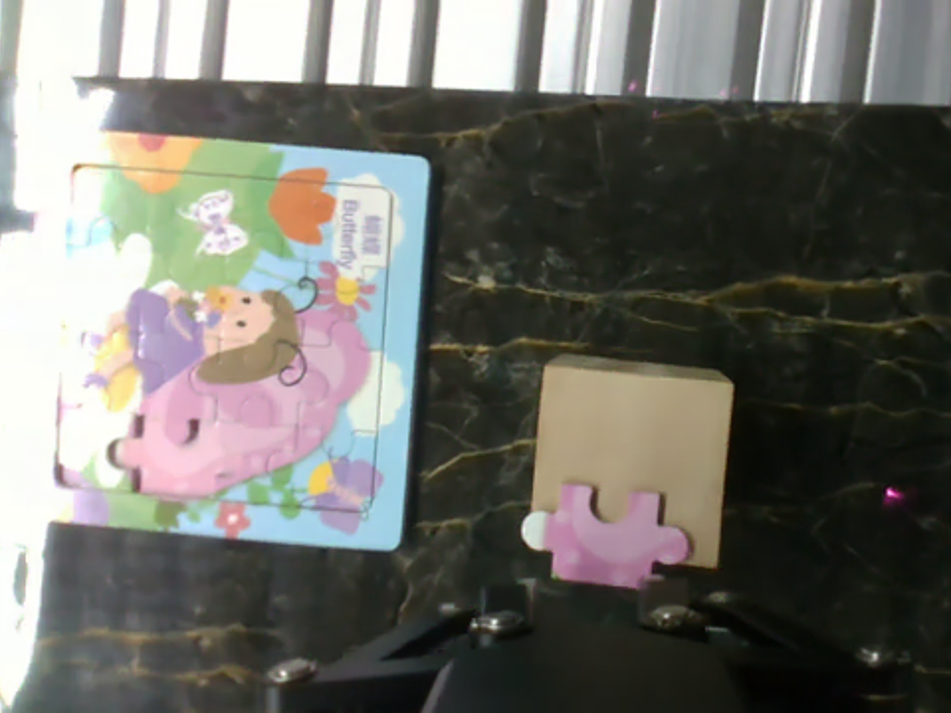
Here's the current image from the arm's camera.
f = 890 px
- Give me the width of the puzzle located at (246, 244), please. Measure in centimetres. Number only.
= 13.4
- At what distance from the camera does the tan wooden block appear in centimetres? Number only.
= 27.6
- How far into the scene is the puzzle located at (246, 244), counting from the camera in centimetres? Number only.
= 33.5
